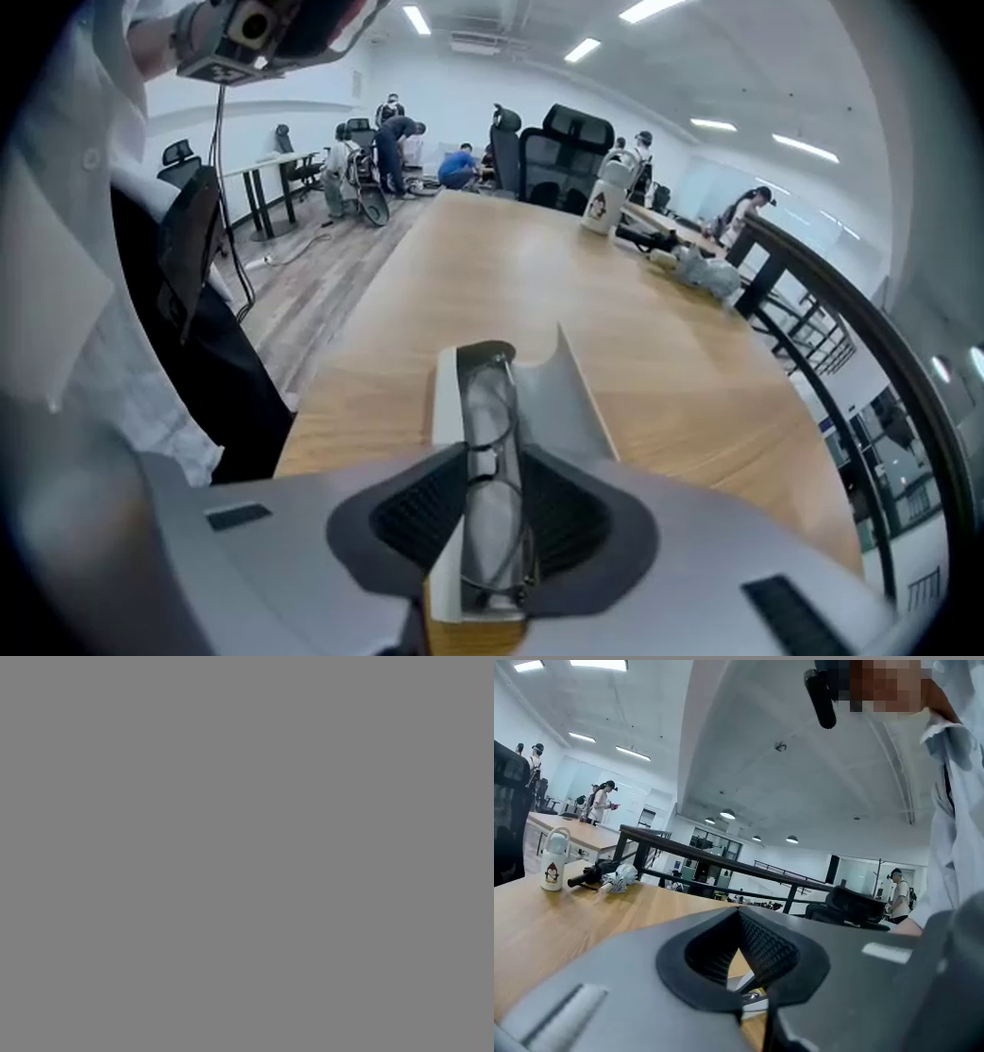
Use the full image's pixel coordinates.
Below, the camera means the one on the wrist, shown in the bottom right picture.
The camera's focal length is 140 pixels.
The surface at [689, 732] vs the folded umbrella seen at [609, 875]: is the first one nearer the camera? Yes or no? No.
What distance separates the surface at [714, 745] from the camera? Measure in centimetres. Around 298.1 cm.
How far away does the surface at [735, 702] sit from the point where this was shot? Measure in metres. Around 1.659 m.
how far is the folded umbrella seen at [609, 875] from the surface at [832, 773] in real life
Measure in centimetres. Around 412.9 cm.
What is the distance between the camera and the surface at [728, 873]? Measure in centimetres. Around 928.6 cm.
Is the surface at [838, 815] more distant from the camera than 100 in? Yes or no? Yes.
